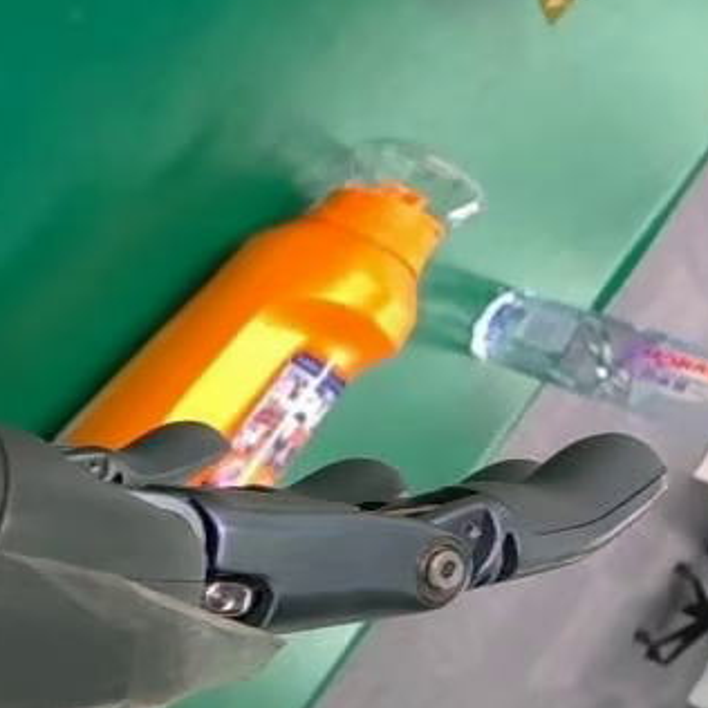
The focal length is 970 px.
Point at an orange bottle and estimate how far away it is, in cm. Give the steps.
Pixel: (301, 317)
Edge pixels: (222, 267), (344, 389)
Apparent size = √((344 − 222)² + (389 − 267)²) = 173 px
True size ≈ 6.5 cm
Depth = focal length × true size ÷ apparent size = 970 × 6.5 ÷ 173 = 36.4 cm
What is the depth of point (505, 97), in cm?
50.2
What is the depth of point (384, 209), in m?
0.38
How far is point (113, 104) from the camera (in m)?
0.33
